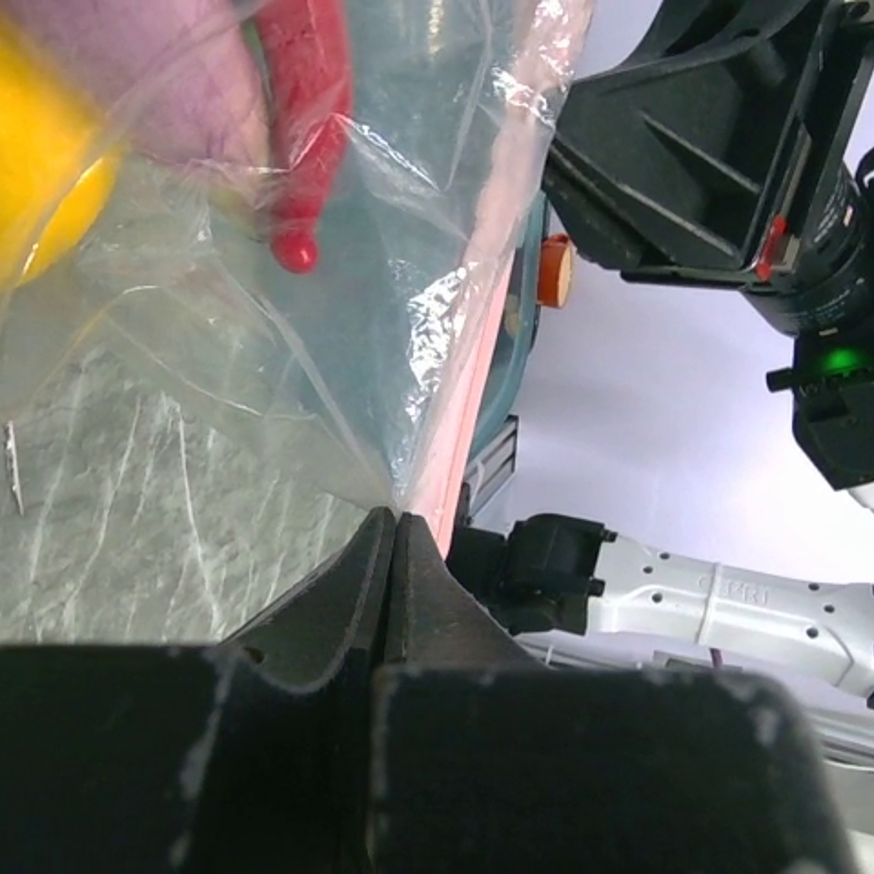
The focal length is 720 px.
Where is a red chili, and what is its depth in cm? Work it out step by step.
Position in the image: (304, 37)
Opposite edges: (271, 137), (345, 132)
Size in pixels = √((345 - 271)² + (137 - 132)²) = 74 px
Real size ≈ 1.7 cm
Depth = focal length · real size / size in pixels = 720 · 1.7 / 74 = 16.5 cm
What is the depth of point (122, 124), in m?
0.16
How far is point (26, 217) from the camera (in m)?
0.15
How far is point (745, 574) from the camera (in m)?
0.51
